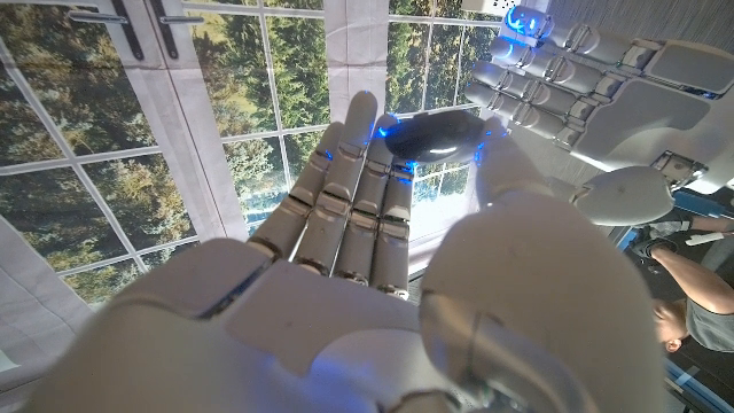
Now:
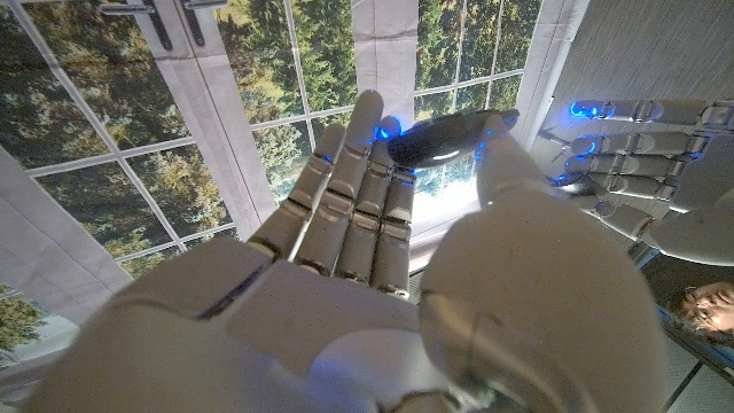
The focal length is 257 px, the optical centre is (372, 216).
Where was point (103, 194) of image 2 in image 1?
[52, 201]
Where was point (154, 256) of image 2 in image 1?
[104, 270]
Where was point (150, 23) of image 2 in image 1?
[122, 33]
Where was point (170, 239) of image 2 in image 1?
[125, 251]
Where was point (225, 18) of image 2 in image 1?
[201, 35]
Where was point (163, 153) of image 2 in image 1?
[125, 161]
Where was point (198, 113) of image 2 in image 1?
[167, 122]
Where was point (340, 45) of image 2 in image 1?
[314, 69]
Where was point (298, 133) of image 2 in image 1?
[270, 148]
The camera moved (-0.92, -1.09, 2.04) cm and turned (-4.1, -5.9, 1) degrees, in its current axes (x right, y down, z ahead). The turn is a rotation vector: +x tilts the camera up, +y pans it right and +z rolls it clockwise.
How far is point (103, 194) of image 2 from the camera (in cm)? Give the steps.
Match in image 1: (52, 201)
Lens distortion: small
Corrected for the turn = (52, 201) rotated by (4.1, 5.9, -1) degrees = (110, 190)
Parallax in x = 110 - 103 = 7 px, too small to triangulate
Depth: about 46.5 cm
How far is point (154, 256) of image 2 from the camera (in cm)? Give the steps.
Match in image 1: (104, 270)
Lens distortion: small
Corrected for the turn = (104, 270) rotated by (4.1, 5.9, -1) degrees = (157, 251)
Parallax in y = 251 - 256 = -5 px, too small to triangulate
Depth: about 57.1 cm
